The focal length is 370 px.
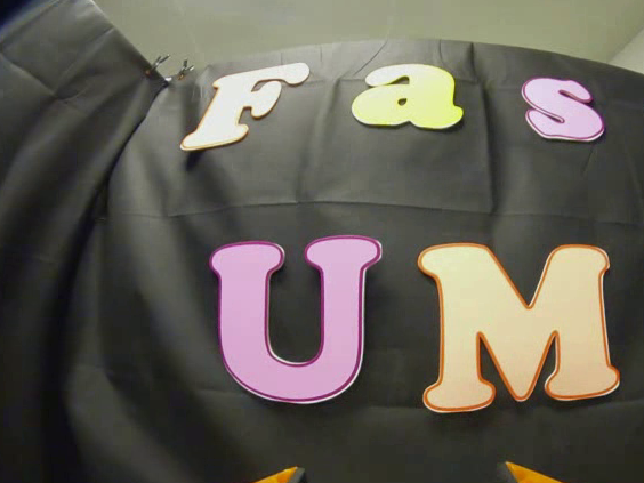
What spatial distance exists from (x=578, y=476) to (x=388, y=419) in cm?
34.8

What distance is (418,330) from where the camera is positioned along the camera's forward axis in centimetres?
52.2

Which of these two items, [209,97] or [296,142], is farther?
[209,97]

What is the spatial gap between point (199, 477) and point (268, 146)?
776 mm

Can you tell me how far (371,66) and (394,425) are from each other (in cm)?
93.3

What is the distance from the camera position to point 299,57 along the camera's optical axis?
3.197 feet

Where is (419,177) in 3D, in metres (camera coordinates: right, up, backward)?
(0.172, 0.138, -0.647)

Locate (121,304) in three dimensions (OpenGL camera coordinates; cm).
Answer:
(-43.5, -12.2, -68.8)

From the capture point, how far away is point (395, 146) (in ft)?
2.289

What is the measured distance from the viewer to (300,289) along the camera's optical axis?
0.595 meters

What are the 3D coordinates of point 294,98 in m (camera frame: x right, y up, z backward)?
(-0.087, 0.407, -0.855)

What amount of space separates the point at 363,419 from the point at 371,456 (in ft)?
0.240

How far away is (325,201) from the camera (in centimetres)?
66.1

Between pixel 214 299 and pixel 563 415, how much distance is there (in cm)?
63.1

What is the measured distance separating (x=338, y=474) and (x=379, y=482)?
7.0 cm

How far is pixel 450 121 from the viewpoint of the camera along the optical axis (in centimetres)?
70.5

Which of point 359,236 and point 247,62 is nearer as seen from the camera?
point 359,236

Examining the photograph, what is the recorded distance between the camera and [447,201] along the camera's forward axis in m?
0.609

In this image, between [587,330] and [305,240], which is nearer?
[587,330]

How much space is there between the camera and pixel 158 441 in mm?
571

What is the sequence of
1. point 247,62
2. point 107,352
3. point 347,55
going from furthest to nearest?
1. point 247,62
2. point 347,55
3. point 107,352

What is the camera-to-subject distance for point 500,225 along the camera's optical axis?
0.568m

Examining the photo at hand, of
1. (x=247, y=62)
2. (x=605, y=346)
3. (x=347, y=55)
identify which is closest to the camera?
(x=605, y=346)
